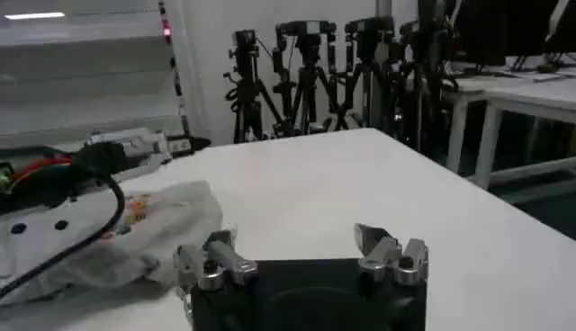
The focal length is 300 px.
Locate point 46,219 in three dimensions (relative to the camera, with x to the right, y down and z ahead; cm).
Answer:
(-27.3, 5.4, 32.8)

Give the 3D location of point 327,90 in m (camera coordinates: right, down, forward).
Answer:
(0.159, -0.362, 1.336)

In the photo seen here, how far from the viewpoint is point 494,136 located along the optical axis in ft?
3.806

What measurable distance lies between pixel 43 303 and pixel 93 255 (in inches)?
2.93

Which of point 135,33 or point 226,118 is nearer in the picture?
point 135,33

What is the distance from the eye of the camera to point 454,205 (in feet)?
1.291

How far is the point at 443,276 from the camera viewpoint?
28.0 centimetres

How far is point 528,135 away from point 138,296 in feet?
7.982

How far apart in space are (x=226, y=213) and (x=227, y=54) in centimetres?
126.8

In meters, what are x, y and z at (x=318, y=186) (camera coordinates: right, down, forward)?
(0.042, 0.024, 0.476)

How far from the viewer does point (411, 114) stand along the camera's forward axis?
1368 mm

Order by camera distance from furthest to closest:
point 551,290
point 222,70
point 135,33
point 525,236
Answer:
point 222,70 > point 135,33 > point 525,236 > point 551,290

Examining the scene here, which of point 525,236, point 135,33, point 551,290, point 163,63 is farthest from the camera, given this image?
point 163,63

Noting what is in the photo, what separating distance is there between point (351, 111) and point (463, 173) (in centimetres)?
70.6

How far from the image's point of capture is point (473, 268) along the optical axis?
0.286 metres

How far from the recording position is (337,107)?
1386mm

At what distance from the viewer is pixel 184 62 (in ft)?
4.151

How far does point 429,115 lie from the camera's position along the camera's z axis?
1.310 m

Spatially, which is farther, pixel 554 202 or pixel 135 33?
pixel 554 202

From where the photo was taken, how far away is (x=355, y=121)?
4.799ft

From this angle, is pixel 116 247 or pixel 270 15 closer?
pixel 116 247

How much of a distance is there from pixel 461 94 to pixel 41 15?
1754mm

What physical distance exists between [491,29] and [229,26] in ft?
3.935
